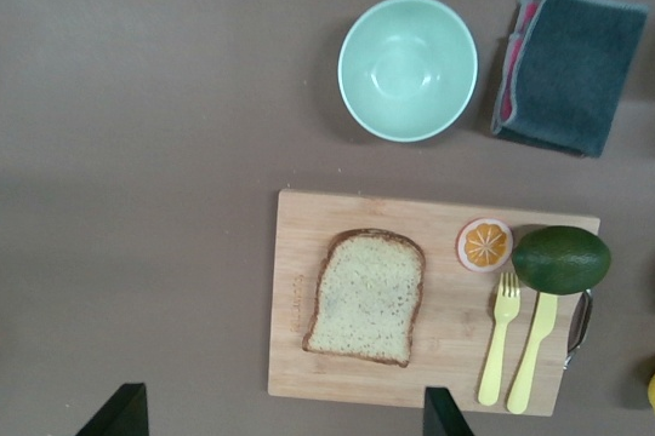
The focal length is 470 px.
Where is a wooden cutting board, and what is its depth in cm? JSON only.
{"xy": [454, 325], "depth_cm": 50.7}
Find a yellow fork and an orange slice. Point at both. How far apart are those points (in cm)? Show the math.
Yellow fork: at (507, 297), depth ≈ 48.7 cm
Orange slice: at (485, 242), depth ≈ 47.8 cm
Gap in the image plane ≈ 6.3 cm
Depth gap = 48.7 − 47.8 = 0.9 cm
Distance = √(gap in the image plane² + depth gap²) = √(6.3² + 0.9²) = 6.4 cm
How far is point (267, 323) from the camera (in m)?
0.527
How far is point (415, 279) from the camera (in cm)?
49.1
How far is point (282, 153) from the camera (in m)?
0.478
